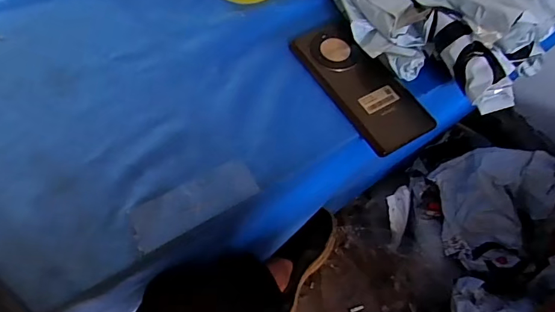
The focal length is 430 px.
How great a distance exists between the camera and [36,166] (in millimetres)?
389

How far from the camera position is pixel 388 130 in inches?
16.81

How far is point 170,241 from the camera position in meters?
0.364

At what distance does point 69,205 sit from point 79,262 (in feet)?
0.181

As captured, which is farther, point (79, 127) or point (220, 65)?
point (220, 65)

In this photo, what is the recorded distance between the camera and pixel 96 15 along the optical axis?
0.477 meters

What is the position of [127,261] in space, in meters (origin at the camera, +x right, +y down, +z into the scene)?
(-0.124, 0.087, 0.351)

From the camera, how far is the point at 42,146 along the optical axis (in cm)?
40.1

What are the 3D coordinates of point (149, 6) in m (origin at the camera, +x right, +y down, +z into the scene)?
(-0.147, -0.172, 0.493)

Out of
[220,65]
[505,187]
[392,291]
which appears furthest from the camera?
[392,291]

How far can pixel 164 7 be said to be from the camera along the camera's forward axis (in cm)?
49.5

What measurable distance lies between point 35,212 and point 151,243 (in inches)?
4.15

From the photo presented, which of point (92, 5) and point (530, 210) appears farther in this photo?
point (530, 210)

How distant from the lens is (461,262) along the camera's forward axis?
0.865 m

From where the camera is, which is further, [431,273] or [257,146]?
[431,273]

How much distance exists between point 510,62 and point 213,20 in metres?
0.312

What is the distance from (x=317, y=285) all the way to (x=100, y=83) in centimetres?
70.9

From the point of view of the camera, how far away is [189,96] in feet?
1.444

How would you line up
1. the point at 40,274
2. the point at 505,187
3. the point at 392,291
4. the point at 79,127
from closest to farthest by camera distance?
the point at 40,274 < the point at 79,127 < the point at 505,187 < the point at 392,291

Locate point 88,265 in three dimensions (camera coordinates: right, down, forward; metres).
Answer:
(-0.154, 0.089, 0.345)

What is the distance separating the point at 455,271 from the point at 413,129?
0.574m

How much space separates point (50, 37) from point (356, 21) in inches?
13.00

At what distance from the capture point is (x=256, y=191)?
0.392 meters
